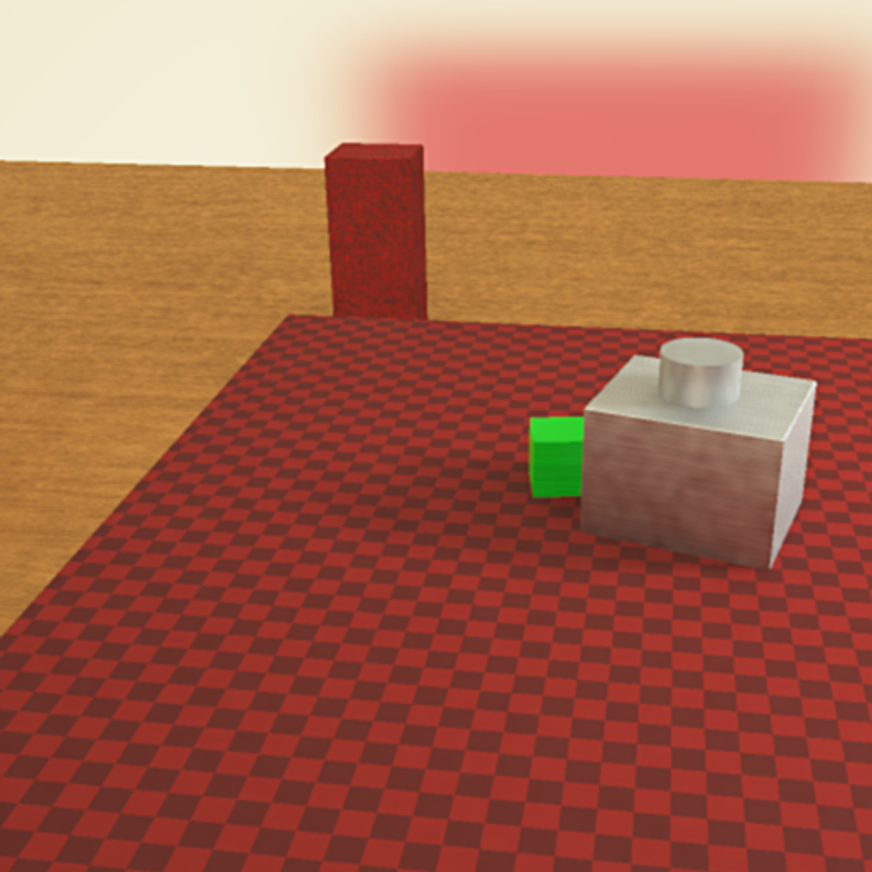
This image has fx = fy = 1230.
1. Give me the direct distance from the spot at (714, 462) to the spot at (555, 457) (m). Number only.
0.086
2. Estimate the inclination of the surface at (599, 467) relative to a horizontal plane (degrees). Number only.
90
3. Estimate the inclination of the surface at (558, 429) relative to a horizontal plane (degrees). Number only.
0
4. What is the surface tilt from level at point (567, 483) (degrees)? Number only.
90
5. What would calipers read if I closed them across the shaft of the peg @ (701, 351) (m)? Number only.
0.034
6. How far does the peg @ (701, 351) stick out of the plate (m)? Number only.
0.018
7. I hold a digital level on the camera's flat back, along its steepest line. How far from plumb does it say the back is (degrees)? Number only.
24
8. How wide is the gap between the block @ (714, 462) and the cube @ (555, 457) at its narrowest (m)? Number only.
0.006
